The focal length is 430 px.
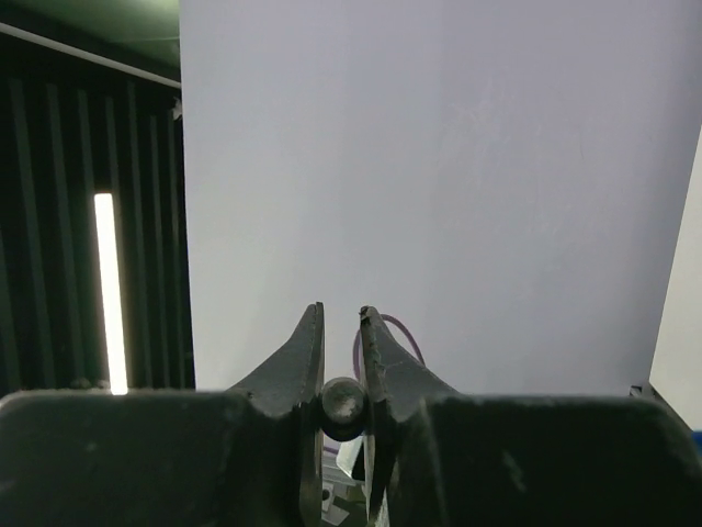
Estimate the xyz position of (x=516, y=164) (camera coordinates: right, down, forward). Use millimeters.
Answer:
(290, -177, 749)

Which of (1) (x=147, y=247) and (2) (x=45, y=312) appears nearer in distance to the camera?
(2) (x=45, y=312)

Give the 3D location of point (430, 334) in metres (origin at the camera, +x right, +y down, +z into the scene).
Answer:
(0.159, 0.139, 0.857)

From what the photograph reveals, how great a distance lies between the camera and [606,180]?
0.717 m

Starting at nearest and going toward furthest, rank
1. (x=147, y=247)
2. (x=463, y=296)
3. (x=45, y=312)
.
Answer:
(x=463, y=296), (x=45, y=312), (x=147, y=247)

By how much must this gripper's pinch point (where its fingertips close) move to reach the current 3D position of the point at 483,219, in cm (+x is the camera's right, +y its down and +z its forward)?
(24.4, -10.1, 63.4)

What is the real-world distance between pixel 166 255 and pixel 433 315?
2.253 meters

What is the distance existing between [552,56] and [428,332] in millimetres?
533

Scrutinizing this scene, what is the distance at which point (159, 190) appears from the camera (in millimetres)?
2540

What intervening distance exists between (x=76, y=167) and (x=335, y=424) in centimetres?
244.8

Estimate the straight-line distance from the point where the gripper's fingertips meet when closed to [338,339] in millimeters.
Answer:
777

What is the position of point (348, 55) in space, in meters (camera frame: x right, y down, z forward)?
(-0.005, -0.386, 0.785)

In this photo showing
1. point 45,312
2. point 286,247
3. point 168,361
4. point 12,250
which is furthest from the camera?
point 168,361

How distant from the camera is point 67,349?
215.7cm

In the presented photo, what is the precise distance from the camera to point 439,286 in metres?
0.832

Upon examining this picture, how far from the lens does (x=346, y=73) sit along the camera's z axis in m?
0.792

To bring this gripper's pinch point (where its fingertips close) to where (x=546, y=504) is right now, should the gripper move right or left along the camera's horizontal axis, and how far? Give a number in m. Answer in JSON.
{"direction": "right", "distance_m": 0.016}

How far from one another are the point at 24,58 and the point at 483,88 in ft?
6.885

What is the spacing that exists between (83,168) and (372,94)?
188.6 cm

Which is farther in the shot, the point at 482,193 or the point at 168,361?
the point at 168,361

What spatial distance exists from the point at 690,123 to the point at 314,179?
638 mm

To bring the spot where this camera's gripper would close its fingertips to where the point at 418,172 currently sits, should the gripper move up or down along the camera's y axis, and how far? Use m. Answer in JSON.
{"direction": "up", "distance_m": 0.188}

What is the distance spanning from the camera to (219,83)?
2.833 ft

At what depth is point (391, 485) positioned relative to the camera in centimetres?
6.5

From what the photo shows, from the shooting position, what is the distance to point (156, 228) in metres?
2.553

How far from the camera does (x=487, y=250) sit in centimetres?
79.3

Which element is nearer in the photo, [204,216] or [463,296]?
[463,296]
